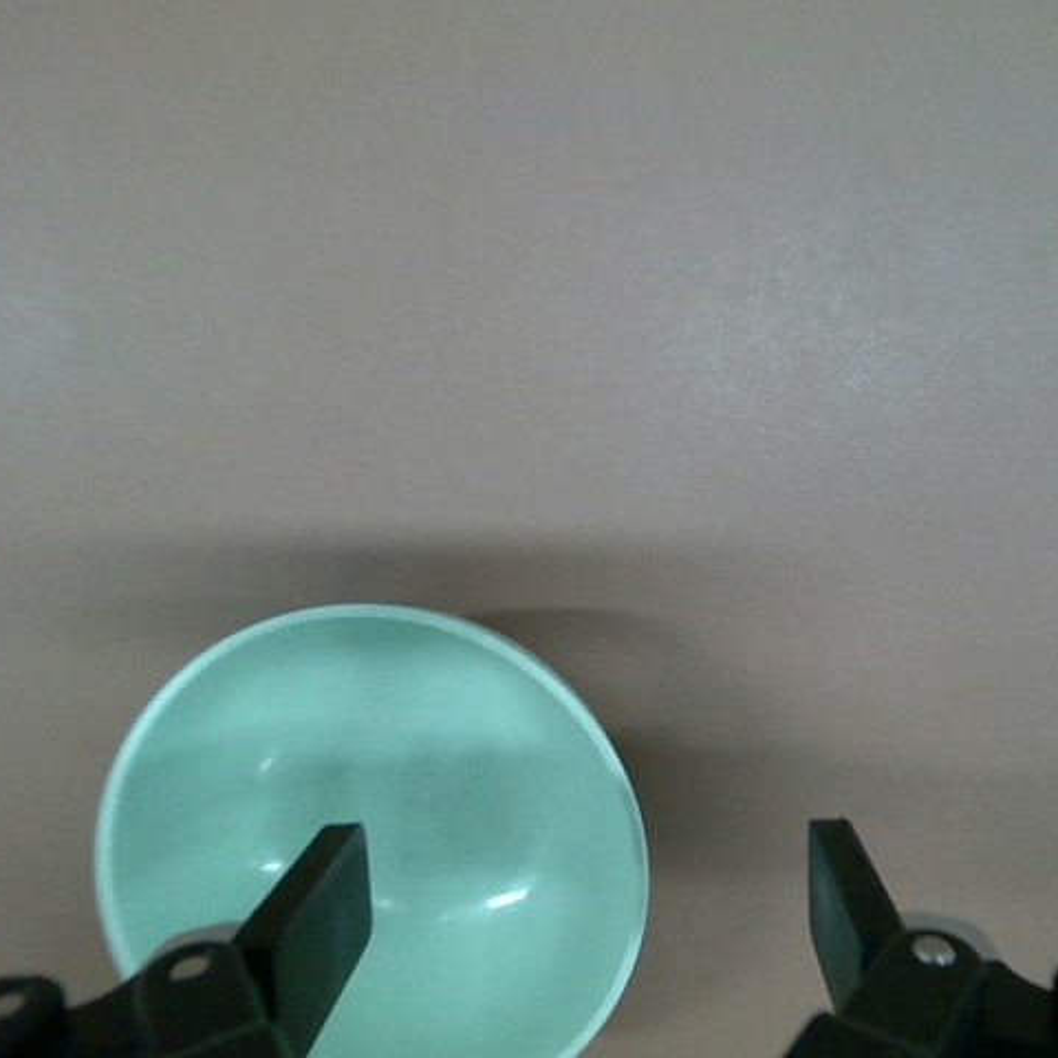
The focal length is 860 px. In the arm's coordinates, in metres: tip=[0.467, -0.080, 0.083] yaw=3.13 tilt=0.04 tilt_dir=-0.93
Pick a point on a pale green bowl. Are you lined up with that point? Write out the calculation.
Pale green bowl: pixel (404, 721)
Where the gripper would land: (608, 747)
Gap right in the picture: about -0.062 m
Gap up in the picture: about -0.002 m
Picture right, in the arm's axes = (cos(yaw), sin(yaw)) = (cos(3.13), sin(3.13)) = (-1.000, 0.012)
Picture up, in the arm's axes = (-sin(yaw), cos(yaw)) = (-0.012, -1.000)
Move = gap right * picture right + gap up * picture up = -0.062 * (-1.000, 0.012) + (-0.002) * (-0.012, -1.000) = (0.062, 0.001) m
Target = tip + move = (0.467, -0.080) + (0.062, 0.001) = (0.529, -0.079) m
Length of the move = sqrt(0.062^2 + 0.001^2) = 0.062 m
Lined up (within 0.02 m)? 0.062 >= 0.02, so no
